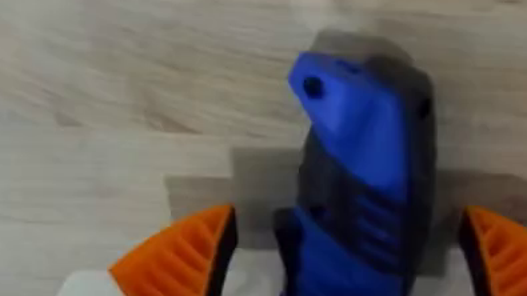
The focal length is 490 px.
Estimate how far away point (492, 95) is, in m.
0.18
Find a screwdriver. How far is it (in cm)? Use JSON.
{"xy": [355, 235], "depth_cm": 16.6}
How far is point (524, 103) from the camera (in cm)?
18.0
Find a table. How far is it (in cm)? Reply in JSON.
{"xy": [63, 62], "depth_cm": 18.4}
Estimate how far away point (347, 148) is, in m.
0.17
